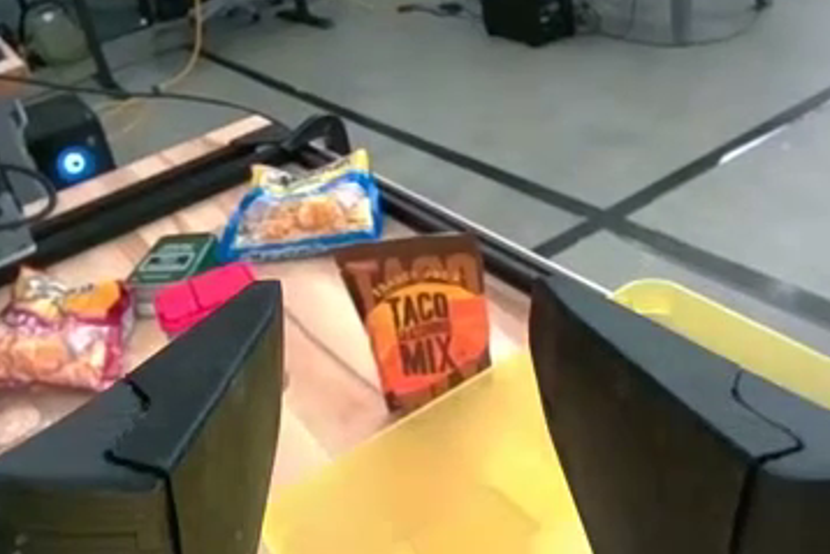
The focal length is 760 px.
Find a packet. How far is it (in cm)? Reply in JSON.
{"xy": [413, 277], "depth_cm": 41.2}
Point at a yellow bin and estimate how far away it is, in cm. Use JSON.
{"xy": [430, 529], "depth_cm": 38.2}
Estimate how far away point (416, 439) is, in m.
0.368
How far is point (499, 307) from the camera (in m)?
0.534
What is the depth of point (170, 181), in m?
0.826
